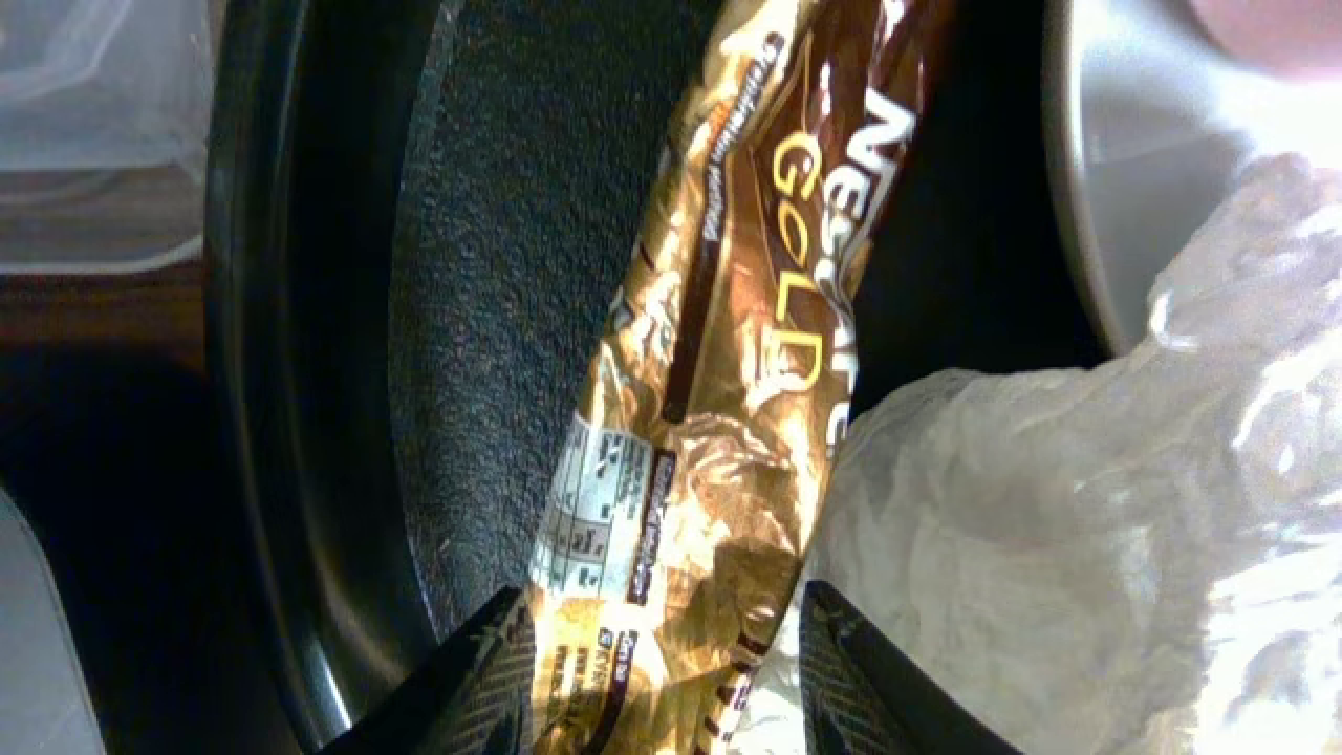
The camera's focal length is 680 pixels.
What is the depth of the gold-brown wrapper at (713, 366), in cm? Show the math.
Physical span ~ 3.2 cm
Opposite edges: (605, 332), (849, 410)
Apparent span = sqrt((849 - 605)**2 + (410 - 332)**2) = 256 px
Depth = focal length * physical span / apparent span = 680 * 3.2 / 256 = 8.5 cm
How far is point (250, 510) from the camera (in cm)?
9.3
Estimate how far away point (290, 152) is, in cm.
8.6
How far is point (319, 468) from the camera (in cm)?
10.2
